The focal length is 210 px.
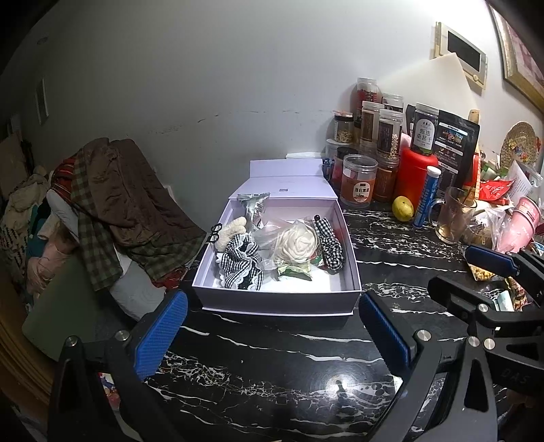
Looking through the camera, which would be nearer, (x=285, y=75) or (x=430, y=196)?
(x=430, y=196)

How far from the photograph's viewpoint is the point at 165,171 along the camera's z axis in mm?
815

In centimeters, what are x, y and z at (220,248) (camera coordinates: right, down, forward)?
(-8.1, 2.9, 32.2)

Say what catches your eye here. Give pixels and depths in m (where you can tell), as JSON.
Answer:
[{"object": "lemon", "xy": [402, 208], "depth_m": 0.397}, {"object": "glass mug", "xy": [454, 214]}, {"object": "silver packet", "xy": [253, 205], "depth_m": 0.392}, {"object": "cream scrunchie", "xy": [231, 231], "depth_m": 0.324}, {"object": "open white box", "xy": [279, 300], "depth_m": 0.258}, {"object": "red bottle", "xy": [416, 177], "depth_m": 0.382}]

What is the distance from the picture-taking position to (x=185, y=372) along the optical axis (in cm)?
21.2

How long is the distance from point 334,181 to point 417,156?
24.7cm

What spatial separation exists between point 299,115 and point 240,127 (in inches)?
8.07

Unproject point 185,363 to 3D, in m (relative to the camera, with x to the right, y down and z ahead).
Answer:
(-0.116, 0.179, 0.222)

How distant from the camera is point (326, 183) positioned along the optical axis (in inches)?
20.07

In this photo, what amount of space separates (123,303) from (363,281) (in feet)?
2.433

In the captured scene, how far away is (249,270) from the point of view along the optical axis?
0.286 meters

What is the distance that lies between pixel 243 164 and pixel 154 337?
0.721m

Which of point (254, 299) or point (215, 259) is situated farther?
point (215, 259)

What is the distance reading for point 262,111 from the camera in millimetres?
592

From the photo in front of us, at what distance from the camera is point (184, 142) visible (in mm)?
714

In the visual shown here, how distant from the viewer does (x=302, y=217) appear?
1.434ft

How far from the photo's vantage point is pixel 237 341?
9.90 inches

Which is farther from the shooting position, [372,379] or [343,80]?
[343,80]
